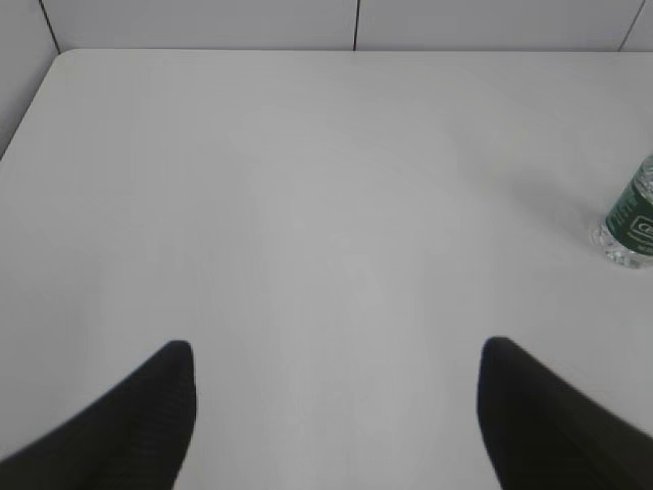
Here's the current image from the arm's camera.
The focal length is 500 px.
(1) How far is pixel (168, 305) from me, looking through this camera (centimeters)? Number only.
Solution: 41.3
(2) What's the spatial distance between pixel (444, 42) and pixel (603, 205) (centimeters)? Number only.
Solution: 32.3
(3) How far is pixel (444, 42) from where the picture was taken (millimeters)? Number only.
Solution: 701
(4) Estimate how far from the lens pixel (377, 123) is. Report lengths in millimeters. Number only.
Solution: 591
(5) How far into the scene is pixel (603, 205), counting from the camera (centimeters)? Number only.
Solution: 51.4
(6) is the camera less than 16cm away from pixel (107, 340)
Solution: no
